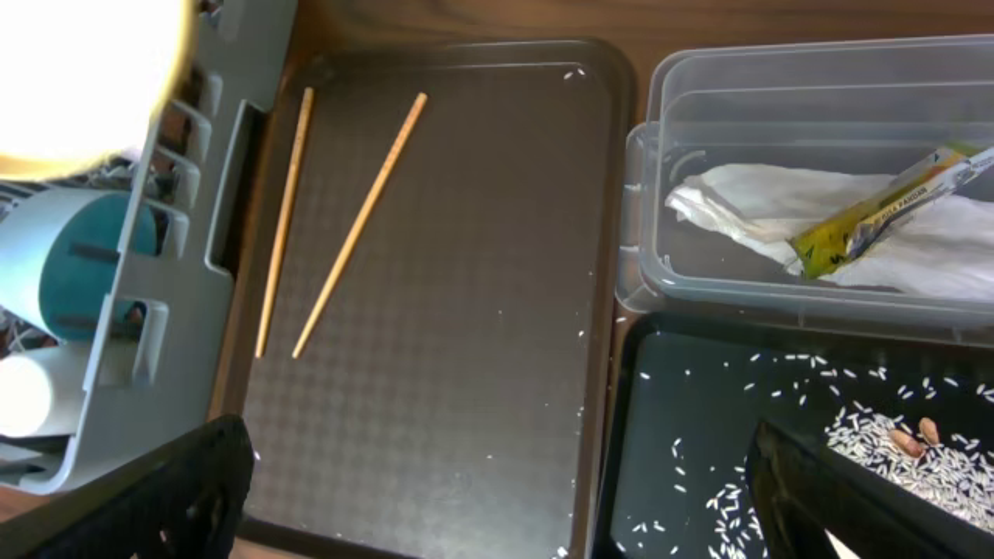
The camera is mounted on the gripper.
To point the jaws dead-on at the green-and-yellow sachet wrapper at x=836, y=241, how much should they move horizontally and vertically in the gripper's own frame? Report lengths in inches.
right 7.7, down 1.2
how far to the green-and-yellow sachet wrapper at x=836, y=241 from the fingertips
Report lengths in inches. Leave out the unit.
11.1
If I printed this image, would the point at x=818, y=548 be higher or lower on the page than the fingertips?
lower
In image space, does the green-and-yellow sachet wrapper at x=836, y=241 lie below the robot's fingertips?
no
